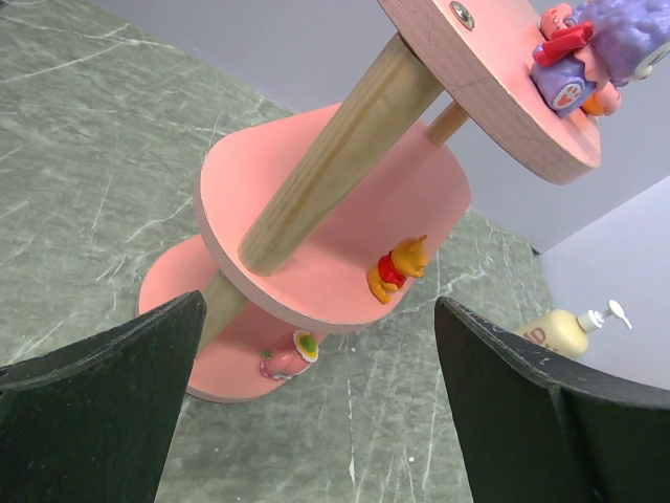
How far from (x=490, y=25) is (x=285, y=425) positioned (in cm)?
38.1

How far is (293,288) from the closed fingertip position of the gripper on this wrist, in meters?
0.110

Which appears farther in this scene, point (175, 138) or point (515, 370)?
point (175, 138)

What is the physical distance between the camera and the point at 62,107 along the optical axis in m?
0.473

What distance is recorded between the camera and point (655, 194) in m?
0.881

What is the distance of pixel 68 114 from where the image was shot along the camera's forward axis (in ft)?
1.549

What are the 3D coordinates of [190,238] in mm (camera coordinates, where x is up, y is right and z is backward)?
(18, -165, -471)

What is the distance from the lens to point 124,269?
40.8 centimetres

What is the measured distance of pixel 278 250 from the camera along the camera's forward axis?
0.763 ft

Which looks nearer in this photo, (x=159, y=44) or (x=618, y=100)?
(x=618, y=100)

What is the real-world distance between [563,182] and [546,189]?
2.754 ft

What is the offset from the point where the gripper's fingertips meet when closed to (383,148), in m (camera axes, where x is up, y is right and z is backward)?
(0.065, 0.028, -0.034)

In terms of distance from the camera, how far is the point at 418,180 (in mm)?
437

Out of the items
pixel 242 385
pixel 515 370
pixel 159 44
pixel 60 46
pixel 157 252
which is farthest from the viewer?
pixel 159 44

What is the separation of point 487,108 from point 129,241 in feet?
1.280

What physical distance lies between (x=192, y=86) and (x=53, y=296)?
1.313 ft

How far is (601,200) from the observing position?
0.934 meters

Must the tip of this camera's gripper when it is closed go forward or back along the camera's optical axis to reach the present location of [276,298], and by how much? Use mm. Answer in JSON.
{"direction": "forward", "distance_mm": 97}

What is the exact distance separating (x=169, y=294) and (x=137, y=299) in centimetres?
3.5

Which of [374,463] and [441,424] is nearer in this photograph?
[374,463]

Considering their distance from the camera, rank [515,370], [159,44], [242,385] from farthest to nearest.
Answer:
1. [159,44]
2. [242,385]
3. [515,370]

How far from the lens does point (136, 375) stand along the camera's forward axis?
101 mm

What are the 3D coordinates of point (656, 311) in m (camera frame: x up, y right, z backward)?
(-0.114, 0.642, -0.804)

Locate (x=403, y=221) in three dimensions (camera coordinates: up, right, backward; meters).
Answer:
(0.030, 0.064, -0.374)

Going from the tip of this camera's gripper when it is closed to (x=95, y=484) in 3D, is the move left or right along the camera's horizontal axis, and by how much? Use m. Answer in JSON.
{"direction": "left", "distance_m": 0.044}

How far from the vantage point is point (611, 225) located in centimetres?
94.0

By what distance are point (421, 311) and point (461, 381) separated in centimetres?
53.9
